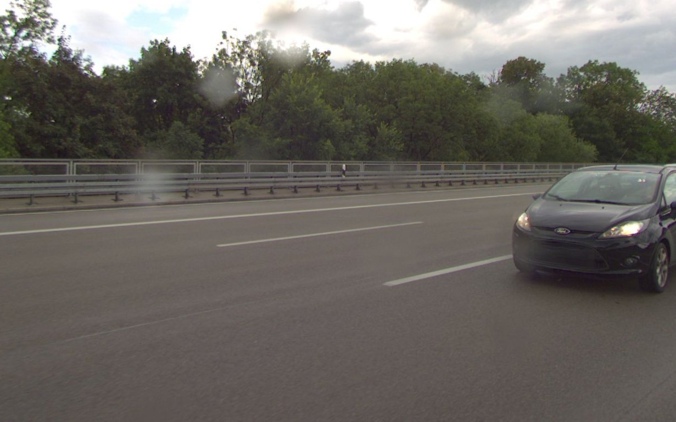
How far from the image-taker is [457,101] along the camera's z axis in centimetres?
3966

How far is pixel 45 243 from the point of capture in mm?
8947

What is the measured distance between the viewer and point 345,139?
35.8 metres

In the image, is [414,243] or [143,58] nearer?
[414,243]

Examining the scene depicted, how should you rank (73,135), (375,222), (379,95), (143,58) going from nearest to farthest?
1. (375,222)
2. (73,135)
3. (143,58)
4. (379,95)

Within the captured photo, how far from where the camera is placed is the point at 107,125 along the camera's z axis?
24.3 metres

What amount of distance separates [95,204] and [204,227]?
20.8 ft

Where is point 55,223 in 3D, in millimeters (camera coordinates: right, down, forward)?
(-6280, 292, 11635)

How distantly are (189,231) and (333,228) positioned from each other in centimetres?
310

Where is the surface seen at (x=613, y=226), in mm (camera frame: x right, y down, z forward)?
(3189, 153, 6793)

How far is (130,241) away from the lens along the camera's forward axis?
9.37 m

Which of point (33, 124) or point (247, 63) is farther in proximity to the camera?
point (247, 63)

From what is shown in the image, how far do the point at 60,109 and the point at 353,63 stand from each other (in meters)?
26.2

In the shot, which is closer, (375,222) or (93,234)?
(93,234)

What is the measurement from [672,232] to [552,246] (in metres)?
1.32

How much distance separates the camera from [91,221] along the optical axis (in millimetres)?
12049

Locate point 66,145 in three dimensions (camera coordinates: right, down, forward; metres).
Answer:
(-11.27, -2.56, 21.49)

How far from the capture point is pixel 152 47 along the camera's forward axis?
155 feet

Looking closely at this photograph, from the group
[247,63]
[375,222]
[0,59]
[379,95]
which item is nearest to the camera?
[375,222]

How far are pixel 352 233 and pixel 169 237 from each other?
3603 millimetres

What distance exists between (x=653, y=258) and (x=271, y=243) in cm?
557

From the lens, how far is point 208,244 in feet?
30.5

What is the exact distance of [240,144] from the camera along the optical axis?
31809mm
